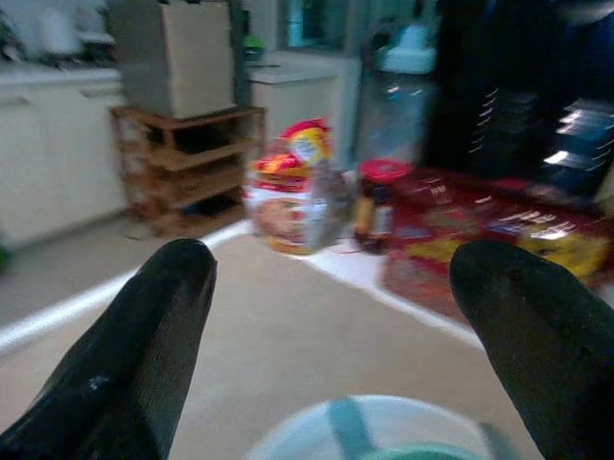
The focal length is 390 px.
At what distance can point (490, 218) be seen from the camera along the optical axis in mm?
318

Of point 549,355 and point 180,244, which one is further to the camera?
point 180,244

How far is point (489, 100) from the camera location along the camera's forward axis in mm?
466

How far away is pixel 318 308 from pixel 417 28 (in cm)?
32.0

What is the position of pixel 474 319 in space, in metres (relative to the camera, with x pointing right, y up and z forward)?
(0.040, -0.022, 0.091)

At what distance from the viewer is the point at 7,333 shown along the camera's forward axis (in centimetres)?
33.2

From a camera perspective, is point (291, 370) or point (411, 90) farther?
point (411, 90)

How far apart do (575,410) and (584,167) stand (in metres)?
0.462

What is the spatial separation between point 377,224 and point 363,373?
18.2cm

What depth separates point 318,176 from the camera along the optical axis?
43.8 cm

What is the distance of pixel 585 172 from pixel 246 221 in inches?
16.01

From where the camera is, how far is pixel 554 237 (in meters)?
0.292

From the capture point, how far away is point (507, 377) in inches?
3.16

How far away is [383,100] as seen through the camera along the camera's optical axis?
1.487 ft

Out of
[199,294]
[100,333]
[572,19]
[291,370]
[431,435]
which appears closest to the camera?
[100,333]

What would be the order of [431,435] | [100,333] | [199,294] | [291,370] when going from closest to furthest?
1. [100,333]
2. [199,294]
3. [431,435]
4. [291,370]

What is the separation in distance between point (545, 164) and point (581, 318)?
0.461m

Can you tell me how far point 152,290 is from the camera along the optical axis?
0.071m

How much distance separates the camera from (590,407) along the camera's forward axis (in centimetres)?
6.0

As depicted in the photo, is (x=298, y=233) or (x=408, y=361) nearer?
(x=408, y=361)

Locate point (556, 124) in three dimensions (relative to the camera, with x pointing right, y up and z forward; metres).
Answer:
(0.283, 0.117, 0.436)

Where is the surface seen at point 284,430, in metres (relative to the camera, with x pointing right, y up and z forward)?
(-0.012, -0.106, 0.200)

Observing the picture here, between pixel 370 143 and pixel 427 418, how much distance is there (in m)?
0.344
